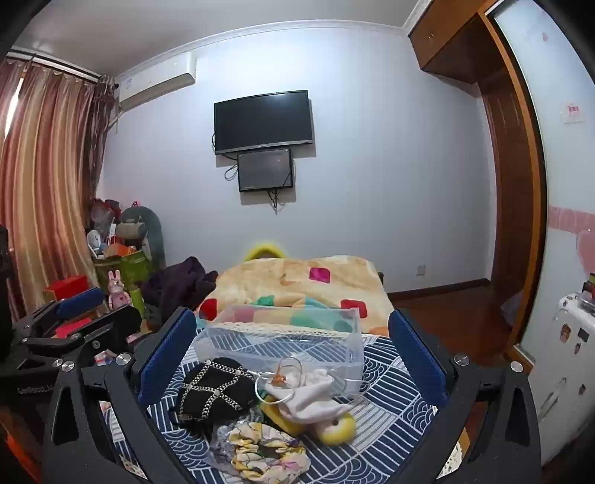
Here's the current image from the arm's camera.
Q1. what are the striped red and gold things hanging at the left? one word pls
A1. Curtains

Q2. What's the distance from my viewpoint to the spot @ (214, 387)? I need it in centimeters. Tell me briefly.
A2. It's roughly 24.3 cm from the lens.

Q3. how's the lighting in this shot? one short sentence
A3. The room is evenly lit and bright enough to see everything clearly.

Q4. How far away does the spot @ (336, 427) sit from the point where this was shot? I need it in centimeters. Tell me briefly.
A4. It's 19.2 cm away.

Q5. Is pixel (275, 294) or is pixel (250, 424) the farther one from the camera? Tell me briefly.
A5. Pixel (275, 294) is the more distant one.

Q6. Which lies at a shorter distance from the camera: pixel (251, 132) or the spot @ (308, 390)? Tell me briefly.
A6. The spot @ (308, 390) is in front.

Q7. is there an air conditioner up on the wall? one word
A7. Yes

